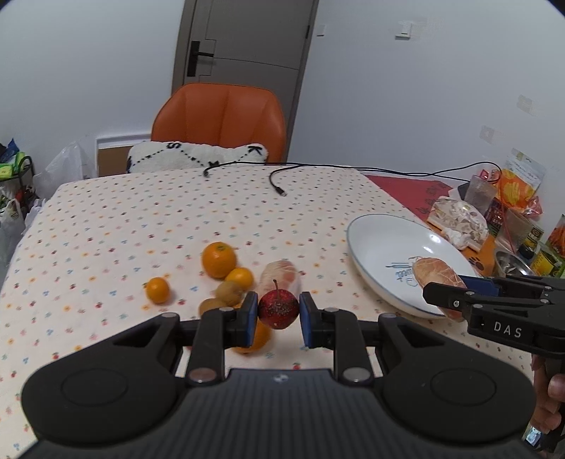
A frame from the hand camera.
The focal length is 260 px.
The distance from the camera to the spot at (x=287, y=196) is 470 millimetres.
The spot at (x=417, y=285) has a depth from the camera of 314 millimetres.
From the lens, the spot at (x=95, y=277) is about 234 millimetres away.
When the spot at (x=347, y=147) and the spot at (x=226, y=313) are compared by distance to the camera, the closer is the spot at (x=226, y=313).
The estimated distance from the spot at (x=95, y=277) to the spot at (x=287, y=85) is 1804 millimetres.
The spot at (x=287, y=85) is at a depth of 1638 millimetres.
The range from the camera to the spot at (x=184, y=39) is 1167 millimetres.
